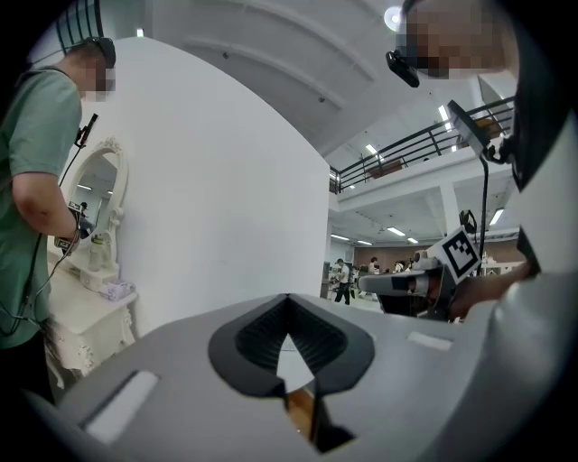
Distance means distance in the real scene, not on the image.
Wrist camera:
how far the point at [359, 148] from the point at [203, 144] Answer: about 18.6 ft
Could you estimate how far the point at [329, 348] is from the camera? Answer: about 0.2 ft
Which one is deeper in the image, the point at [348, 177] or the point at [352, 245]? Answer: the point at [352, 245]
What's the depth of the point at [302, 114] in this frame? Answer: about 12.6 ft
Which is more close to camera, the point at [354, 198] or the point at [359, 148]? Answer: the point at [354, 198]
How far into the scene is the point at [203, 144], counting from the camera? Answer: about 2.4 ft
